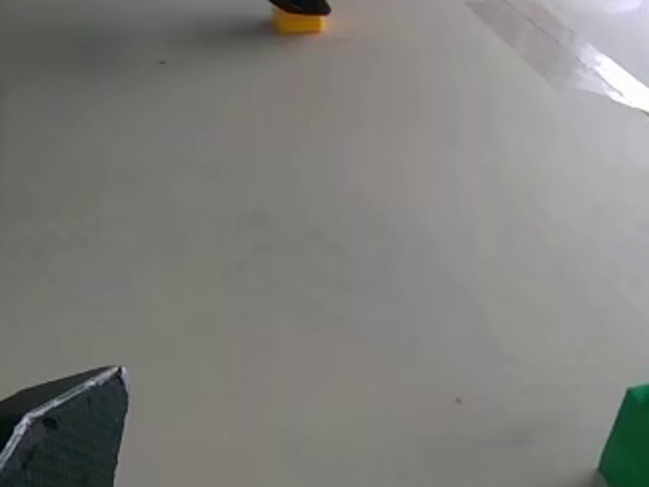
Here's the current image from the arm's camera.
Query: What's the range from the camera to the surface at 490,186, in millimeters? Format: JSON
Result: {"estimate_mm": 394}
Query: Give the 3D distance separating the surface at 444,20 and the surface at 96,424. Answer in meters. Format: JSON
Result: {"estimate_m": 0.538}
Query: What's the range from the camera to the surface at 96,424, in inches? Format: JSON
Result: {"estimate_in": 3.5}
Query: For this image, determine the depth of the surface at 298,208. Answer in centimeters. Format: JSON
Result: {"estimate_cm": 37.5}
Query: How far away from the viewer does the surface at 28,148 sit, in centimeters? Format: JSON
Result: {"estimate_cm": 42.0}
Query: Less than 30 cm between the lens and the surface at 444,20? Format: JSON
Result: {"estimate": false}
